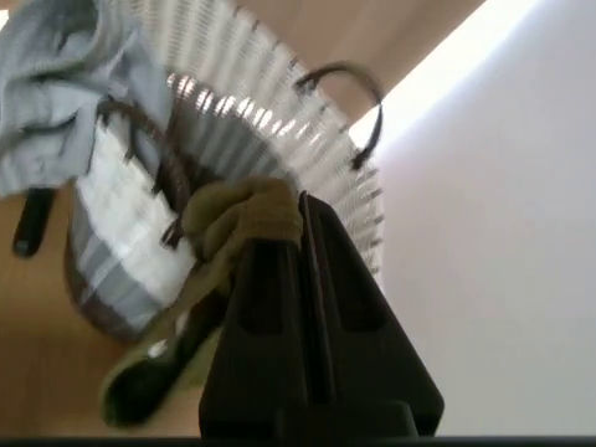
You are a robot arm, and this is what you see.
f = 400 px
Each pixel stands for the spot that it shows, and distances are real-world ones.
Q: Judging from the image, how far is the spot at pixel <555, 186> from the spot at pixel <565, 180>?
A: 1.6 centimeters
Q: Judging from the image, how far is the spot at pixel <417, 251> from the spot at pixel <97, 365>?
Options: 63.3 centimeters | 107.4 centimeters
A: 63.3 centimeters
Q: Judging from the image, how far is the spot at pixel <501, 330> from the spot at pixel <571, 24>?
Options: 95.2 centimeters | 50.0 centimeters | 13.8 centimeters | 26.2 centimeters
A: 50.0 centimeters
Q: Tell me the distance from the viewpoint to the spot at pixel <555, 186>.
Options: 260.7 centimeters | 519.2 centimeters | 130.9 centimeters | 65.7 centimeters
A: 65.7 centimeters
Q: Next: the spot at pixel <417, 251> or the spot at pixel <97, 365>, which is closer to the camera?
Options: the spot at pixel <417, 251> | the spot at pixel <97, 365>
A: the spot at pixel <97, 365>
